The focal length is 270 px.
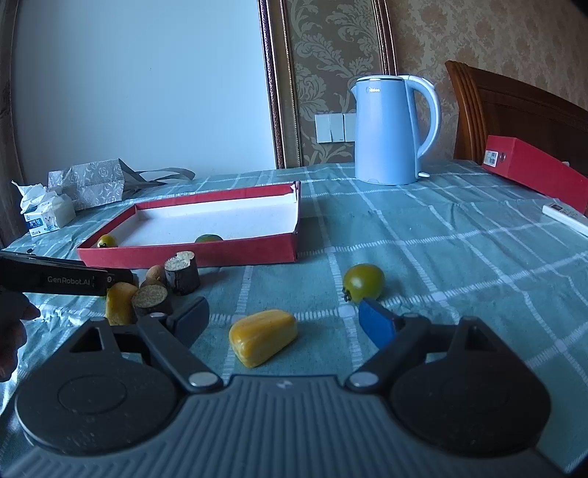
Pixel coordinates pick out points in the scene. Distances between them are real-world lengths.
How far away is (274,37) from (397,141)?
19.56 inches

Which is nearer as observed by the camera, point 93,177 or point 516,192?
point 516,192

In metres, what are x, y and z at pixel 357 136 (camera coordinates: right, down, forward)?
(0.162, -0.214, 0.566)

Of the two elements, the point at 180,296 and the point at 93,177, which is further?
the point at 93,177

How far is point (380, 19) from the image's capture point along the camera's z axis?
62.9cm

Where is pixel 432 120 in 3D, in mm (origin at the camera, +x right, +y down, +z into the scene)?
(299, -228, 460)

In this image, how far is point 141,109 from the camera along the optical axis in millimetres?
794

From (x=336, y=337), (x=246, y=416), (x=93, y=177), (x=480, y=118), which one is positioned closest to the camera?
(x=246, y=416)

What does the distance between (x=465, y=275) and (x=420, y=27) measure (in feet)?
3.073

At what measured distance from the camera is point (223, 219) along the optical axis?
42.4cm

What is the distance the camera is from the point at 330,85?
2.401 feet

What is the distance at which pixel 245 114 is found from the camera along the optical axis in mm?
787

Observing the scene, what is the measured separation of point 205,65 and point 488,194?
2.823 feet

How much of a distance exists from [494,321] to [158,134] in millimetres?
981

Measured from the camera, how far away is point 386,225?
0.357 meters

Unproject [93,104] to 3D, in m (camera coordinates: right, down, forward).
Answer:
(-0.728, -0.496, 0.778)

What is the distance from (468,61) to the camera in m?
0.710

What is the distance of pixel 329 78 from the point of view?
2.373ft

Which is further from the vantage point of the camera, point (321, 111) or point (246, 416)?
point (321, 111)

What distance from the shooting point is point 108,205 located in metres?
0.629

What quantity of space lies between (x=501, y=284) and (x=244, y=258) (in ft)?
0.896

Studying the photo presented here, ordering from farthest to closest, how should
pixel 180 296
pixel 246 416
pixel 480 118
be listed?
pixel 480 118
pixel 180 296
pixel 246 416

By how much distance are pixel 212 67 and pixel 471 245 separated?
84.4 centimetres
